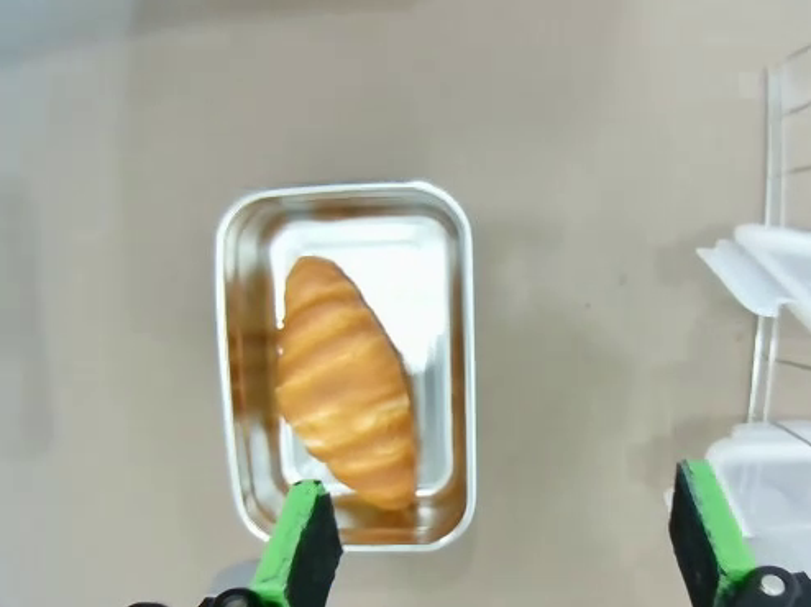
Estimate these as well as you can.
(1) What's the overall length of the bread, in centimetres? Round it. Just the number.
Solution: 14
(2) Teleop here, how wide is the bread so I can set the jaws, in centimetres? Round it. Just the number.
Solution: 7
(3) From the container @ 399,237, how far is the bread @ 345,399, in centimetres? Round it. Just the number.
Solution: 10
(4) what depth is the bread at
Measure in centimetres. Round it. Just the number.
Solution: 29
